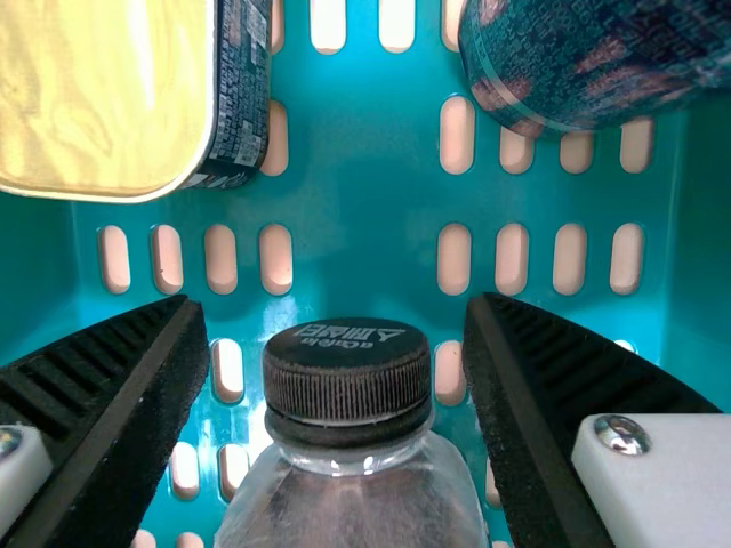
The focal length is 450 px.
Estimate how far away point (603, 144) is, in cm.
13.4
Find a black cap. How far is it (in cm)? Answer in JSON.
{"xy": [346, 379], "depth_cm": 8.9}
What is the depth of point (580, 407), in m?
0.08
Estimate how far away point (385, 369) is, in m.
0.09
